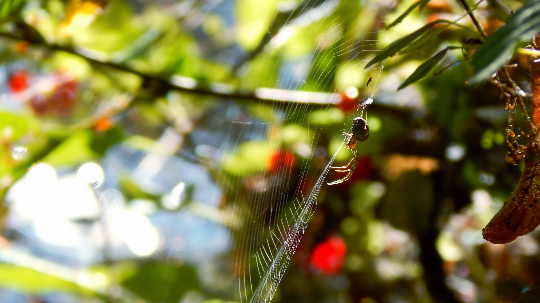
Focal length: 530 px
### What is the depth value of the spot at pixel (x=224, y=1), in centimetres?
19.5 centimetres

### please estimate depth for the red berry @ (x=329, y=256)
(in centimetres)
14.5 centimetres

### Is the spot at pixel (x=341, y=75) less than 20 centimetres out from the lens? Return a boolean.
true

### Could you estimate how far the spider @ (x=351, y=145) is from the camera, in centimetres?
9.7 centimetres

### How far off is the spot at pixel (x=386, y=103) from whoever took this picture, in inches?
4.9 inches

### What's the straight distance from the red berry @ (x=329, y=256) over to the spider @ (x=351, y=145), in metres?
0.056 metres

